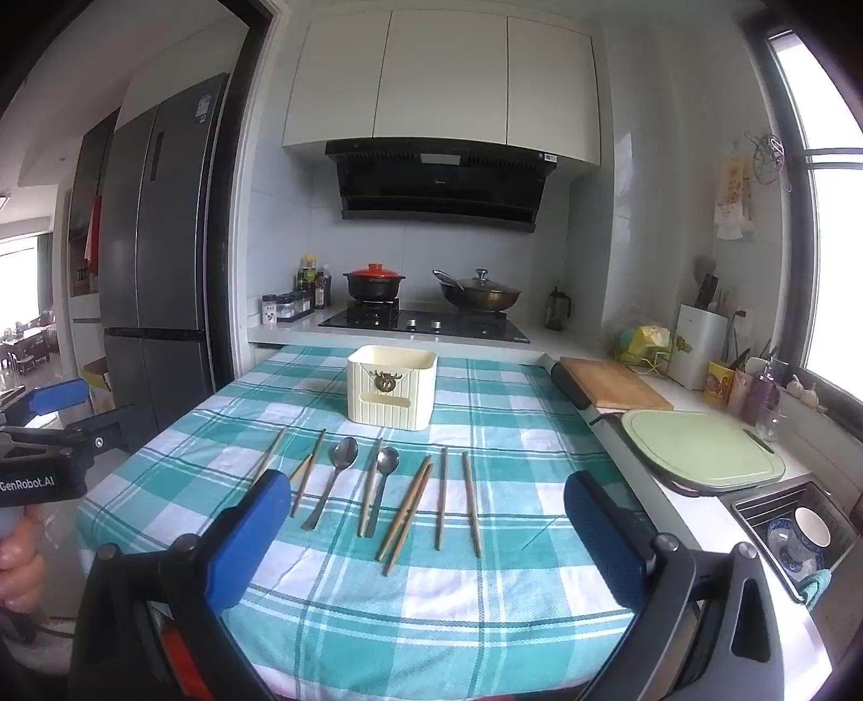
- Estimate the true distance between the black gas hob at <361, 315> and the metal spoon at <343, 456>.
A) 14.2 inches
B) 33.4 inches
C) 9.2 inches
D) 21.8 inches
- B
- The grey refrigerator — depth?
A) 71.5 inches
B) 32.8 inches
C) 15.0 inches
- B
- 3 inches: is the cream utensil box at <391, 383> wider than that?
A) No
B) Yes
- B
